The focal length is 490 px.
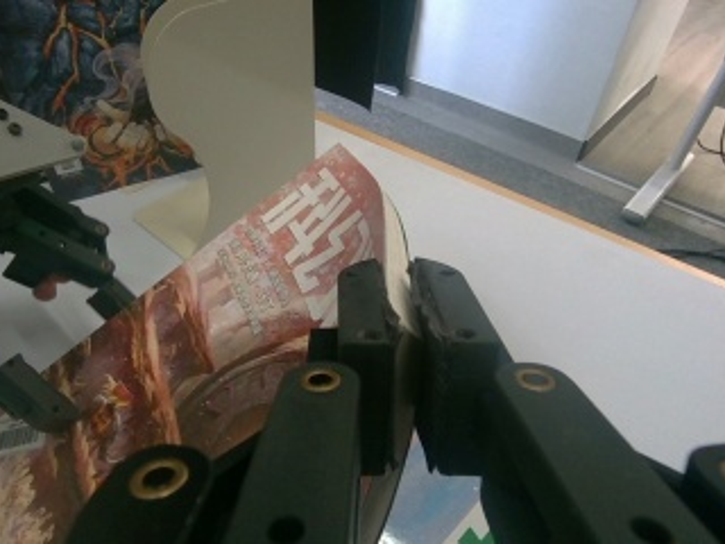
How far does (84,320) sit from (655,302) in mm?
400

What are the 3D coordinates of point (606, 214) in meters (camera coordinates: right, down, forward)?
(0.740, -0.176, 1.508)

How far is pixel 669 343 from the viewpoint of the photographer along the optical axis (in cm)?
33.2

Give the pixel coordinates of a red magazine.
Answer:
(216,341)

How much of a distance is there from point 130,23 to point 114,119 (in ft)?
0.26

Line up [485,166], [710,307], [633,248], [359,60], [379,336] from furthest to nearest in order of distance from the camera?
[485,166] > [359,60] > [633,248] > [710,307] > [379,336]

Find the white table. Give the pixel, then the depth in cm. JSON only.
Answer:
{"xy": [608, 329], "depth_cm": 33.9}

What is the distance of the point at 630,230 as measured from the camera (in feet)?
4.85

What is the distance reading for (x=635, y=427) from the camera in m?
0.28

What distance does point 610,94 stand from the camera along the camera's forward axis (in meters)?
1.63

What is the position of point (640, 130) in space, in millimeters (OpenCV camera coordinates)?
(1066, -545, 1905)

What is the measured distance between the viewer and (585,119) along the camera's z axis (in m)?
1.63

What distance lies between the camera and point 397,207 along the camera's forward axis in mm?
431

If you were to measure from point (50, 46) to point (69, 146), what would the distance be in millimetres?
220

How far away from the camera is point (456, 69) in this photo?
5.894 feet

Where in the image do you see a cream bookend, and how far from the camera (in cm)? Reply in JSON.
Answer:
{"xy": [239, 103], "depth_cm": 33.1}

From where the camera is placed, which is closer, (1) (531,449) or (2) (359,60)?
(1) (531,449)

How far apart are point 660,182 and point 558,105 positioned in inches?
16.09

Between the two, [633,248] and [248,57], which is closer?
[248,57]

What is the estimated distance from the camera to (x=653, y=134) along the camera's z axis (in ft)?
6.17
